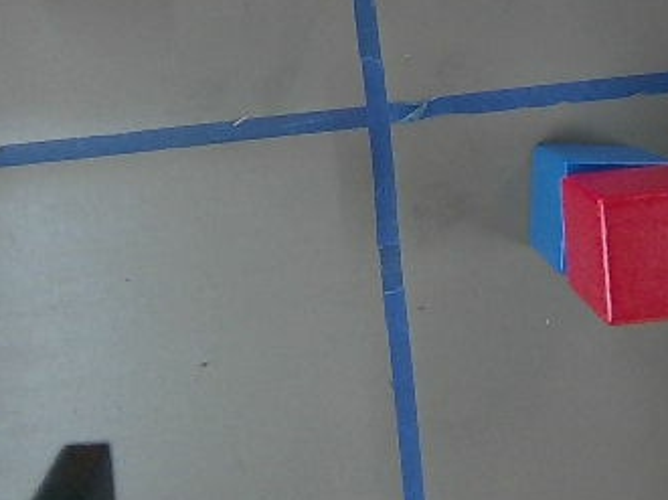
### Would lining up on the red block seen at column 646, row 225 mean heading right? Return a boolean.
True

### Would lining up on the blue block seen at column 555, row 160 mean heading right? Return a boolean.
True

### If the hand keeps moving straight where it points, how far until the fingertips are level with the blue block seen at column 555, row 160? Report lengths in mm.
Roughly 247 mm

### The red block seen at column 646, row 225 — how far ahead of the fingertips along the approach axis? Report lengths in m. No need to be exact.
Roughly 0.19 m

